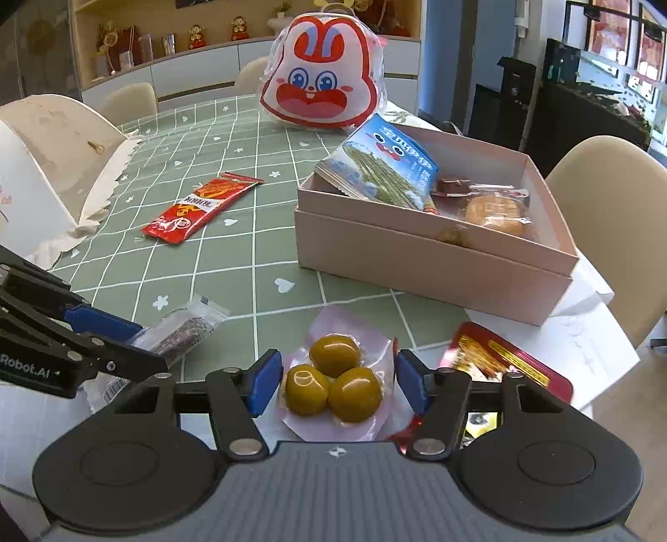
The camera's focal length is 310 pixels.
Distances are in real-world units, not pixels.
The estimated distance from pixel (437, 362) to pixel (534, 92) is 2.390 meters.
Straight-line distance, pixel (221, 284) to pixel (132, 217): 0.186 meters.
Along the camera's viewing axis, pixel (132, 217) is 0.305 meters out.
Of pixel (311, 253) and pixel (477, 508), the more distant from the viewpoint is pixel (311, 253).
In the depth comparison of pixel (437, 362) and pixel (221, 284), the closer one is pixel (437, 362).
